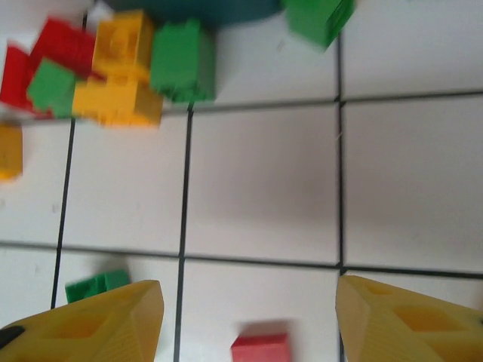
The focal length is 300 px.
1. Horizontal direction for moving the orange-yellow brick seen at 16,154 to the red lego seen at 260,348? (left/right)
Right.
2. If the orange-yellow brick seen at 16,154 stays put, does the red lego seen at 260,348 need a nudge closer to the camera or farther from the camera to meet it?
Farther.
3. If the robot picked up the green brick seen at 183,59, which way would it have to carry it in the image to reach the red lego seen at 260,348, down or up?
Down.
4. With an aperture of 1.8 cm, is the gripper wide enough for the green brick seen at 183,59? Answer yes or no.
No.
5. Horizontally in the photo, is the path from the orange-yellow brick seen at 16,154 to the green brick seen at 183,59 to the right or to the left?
Right.
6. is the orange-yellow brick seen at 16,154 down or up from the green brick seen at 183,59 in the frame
Down.
